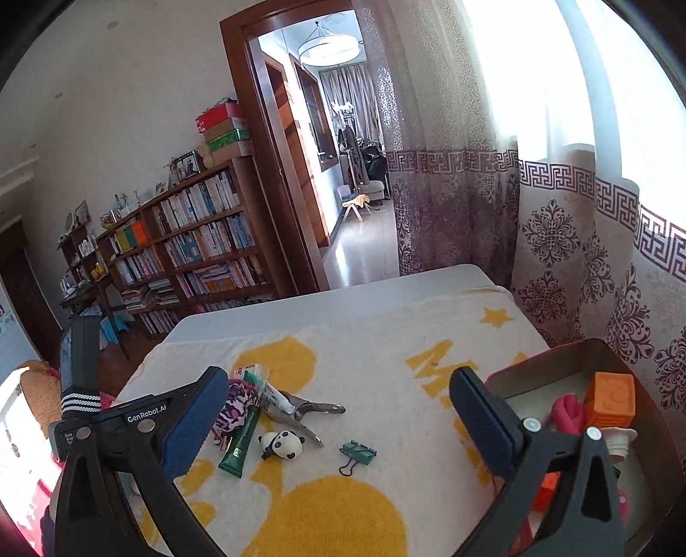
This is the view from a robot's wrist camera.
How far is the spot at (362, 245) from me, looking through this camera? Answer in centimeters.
273.4
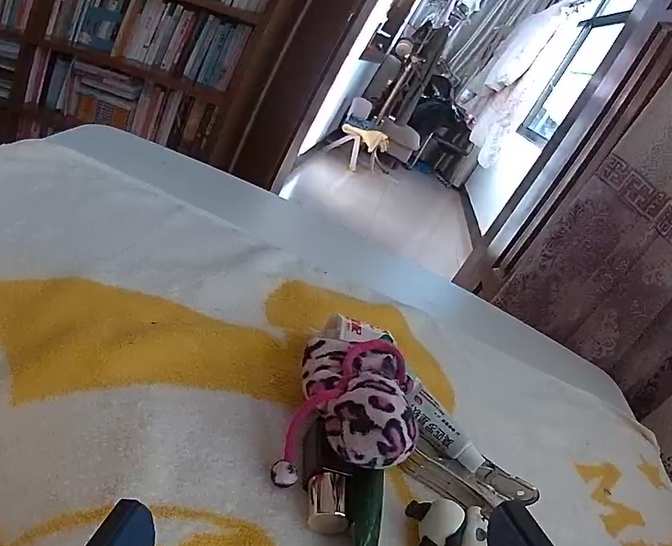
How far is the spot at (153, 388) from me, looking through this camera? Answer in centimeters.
21.9
